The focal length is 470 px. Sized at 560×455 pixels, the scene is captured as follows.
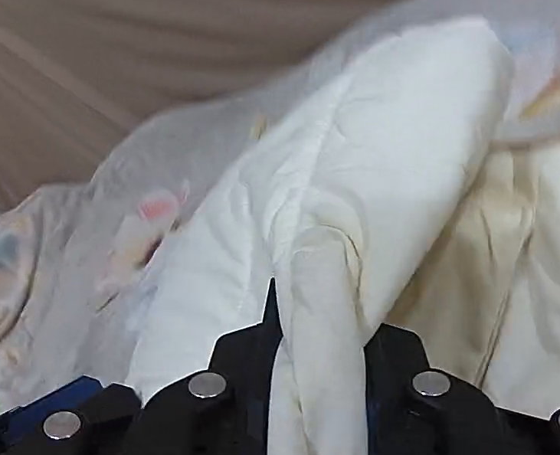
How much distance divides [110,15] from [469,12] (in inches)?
20.04

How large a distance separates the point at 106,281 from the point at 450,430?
65.8cm

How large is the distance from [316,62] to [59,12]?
0.419 m

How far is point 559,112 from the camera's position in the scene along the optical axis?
0.979 ft

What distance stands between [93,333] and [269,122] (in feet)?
1.224

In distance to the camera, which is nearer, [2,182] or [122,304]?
[122,304]

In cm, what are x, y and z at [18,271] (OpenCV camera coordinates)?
(-51.3, 9.7, 82.4)

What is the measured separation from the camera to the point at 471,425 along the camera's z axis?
0.222 feet

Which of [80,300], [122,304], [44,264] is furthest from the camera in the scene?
[44,264]

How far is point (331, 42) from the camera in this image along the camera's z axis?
0.616 metres

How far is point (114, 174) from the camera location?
31.13 inches

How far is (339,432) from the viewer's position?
7.6 centimetres

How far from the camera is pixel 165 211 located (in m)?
0.669

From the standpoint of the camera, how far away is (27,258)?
0.839 m

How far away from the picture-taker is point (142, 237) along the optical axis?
2.170 ft

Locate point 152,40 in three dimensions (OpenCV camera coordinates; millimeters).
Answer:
(-199, -280, 659)

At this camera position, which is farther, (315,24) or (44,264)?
(44,264)

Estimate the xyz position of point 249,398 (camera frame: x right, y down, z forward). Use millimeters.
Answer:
(-6, 31, 82)

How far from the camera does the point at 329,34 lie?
24.11 inches

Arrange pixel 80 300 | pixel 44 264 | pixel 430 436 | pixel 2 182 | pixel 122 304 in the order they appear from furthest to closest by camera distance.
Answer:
pixel 2 182 > pixel 44 264 > pixel 80 300 > pixel 122 304 > pixel 430 436

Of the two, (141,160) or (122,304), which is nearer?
(122,304)

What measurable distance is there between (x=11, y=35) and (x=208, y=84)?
379 millimetres

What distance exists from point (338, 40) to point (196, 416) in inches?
23.88
